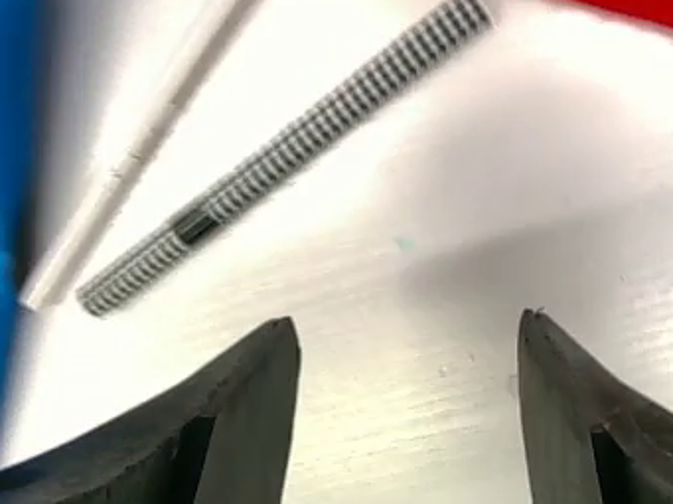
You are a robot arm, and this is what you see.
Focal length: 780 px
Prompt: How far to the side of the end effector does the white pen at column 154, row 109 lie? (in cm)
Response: 6.8 centimetres to the left

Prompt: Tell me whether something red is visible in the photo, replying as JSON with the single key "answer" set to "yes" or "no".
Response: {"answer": "yes"}

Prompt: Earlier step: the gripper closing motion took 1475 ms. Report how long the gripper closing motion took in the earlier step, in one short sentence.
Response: The gripper closing motion took 1475 ms.

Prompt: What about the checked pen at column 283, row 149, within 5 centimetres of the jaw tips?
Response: No

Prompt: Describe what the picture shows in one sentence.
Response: Two dark gripper fingers reach over a pale surface on which a checked pen-like stick and a plain white one lie side by side, with something blue at the left edge and something red in the top right corner.

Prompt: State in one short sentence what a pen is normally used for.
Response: A pen is normally used for writing or drawing.

